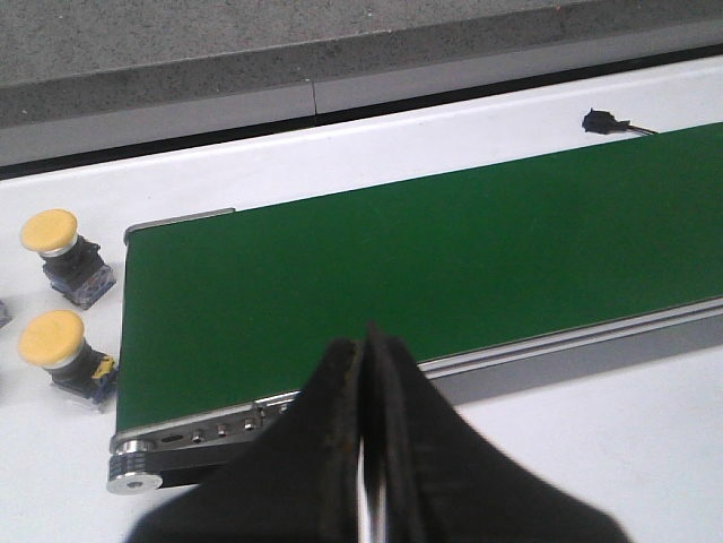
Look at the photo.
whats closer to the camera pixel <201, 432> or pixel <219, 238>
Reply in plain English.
Comparing pixel <201, 432> with pixel <219, 238>, the nearer to the camera is pixel <201, 432>.

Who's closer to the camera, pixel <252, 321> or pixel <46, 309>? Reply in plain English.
Between pixel <252, 321> and pixel <46, 309>, the lens is nearest to pixel <252, 321>.

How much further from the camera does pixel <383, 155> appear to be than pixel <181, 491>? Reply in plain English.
With pixel <181, 491> set to zero depth, pixel <383, 155> sits at 191 millimeters.

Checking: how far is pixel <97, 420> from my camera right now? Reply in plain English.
From the lens, pixel <97, 420> is about 379 millimeters away.

